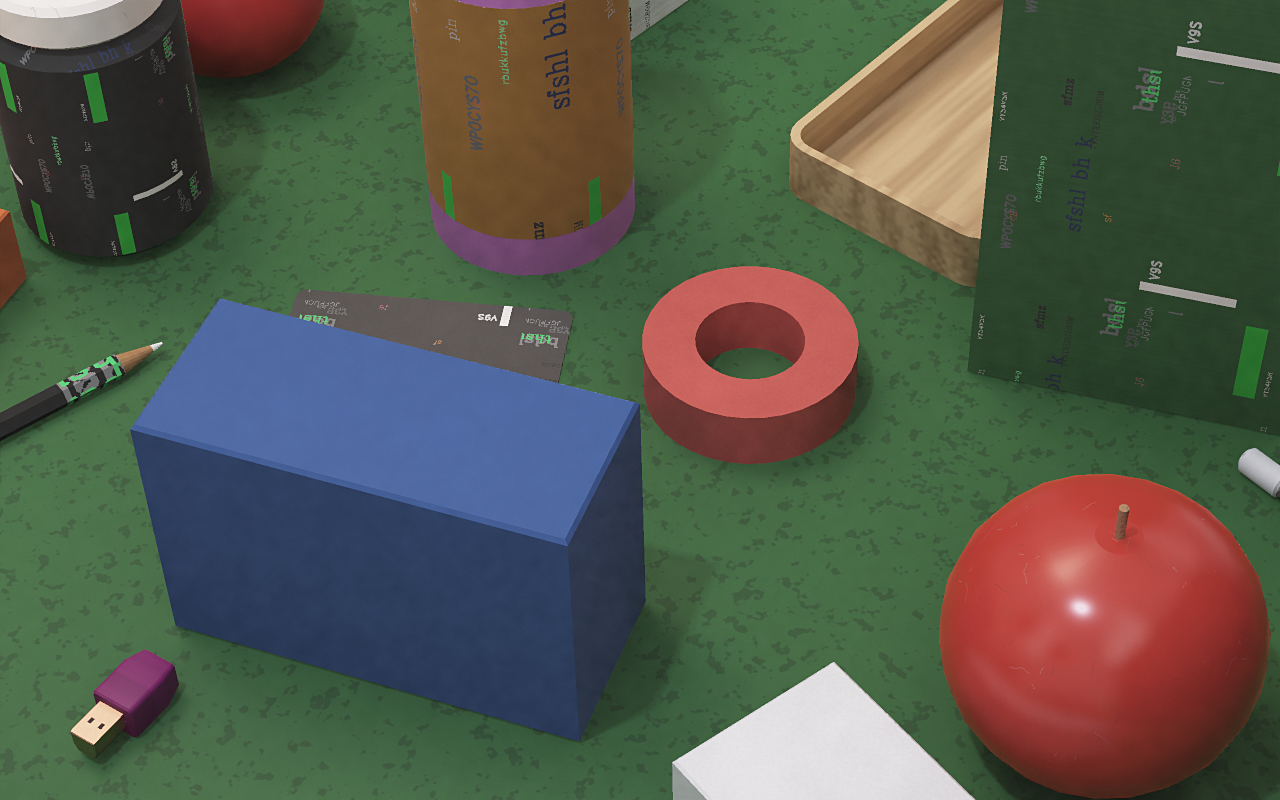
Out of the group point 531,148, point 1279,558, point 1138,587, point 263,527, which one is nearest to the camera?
point 1138,587

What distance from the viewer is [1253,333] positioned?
73.6 centimetres

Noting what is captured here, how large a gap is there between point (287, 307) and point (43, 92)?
0.098m

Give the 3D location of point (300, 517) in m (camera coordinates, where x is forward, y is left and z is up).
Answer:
(0.663, 0.085, -0.030)

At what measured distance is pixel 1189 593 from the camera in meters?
0.629

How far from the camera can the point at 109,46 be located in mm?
766

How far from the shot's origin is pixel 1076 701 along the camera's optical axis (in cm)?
62.7

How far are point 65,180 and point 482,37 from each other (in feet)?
0.462

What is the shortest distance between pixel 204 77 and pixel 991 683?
382 millimetres

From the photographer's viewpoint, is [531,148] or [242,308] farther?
[531,148]

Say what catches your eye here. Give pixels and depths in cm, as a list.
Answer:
- plug (126, 702): 68.7 cm

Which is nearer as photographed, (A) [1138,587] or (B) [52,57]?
(A) [1138,587]

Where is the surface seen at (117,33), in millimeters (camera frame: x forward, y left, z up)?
(763, 151, 106)

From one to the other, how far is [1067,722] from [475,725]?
160 millimetres

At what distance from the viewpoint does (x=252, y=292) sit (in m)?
0.812

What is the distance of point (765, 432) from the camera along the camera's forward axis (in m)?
0.748

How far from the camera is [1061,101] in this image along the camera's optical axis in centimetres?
70.0

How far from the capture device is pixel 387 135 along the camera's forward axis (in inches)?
33.95
